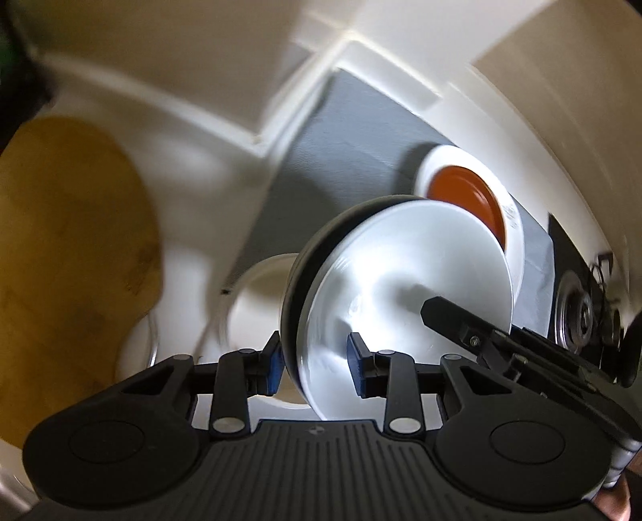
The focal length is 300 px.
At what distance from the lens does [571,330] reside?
42.3 cm

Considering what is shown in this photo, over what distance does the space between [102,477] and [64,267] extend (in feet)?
0.82

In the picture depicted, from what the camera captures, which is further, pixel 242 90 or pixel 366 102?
pixel 366 102

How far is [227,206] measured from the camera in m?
0.27

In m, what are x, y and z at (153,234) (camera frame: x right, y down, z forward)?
(-0.141, -0.030, 0.237)

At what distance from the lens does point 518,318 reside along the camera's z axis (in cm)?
39.3

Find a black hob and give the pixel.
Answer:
[578,317]

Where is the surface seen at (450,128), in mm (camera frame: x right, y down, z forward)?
(210, -216, 397)

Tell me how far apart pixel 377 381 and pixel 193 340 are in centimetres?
19.4

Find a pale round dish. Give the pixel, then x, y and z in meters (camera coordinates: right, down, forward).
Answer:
[257,296], at (-0.048, 0.023, 0.249)

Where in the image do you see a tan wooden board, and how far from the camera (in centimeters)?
(72, 256), 20.6 centimeters

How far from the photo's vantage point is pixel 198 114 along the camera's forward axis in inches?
8.03

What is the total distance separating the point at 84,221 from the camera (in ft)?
0.70

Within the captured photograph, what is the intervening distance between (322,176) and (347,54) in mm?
174

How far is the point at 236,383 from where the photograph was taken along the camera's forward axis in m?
0.08

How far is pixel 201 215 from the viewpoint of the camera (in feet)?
0.85

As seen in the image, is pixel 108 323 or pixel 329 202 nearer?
pixel 108 323

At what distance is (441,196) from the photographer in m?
0.34

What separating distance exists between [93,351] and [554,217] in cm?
78.9

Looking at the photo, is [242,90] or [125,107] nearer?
[242,90]
